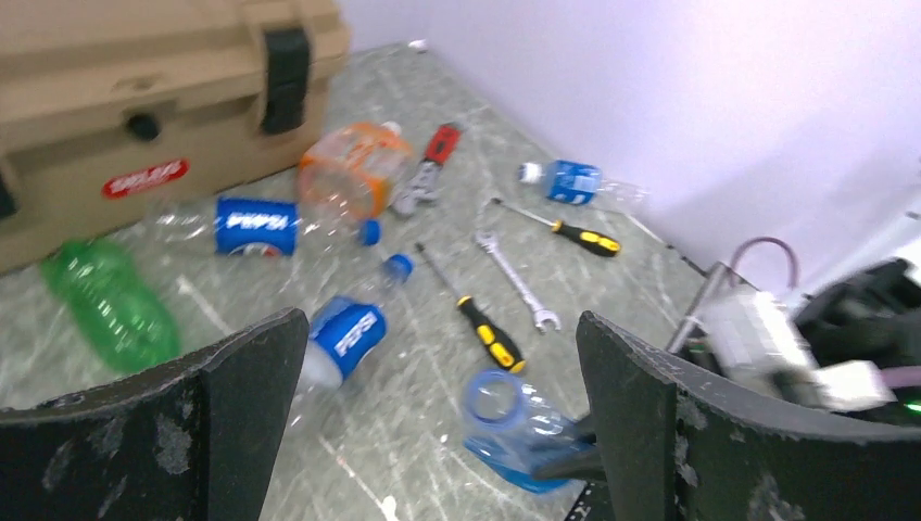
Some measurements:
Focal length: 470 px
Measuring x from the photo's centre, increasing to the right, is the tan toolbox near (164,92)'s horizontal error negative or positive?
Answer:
negative
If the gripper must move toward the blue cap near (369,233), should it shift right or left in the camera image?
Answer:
left
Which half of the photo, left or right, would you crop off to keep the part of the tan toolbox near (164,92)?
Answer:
right
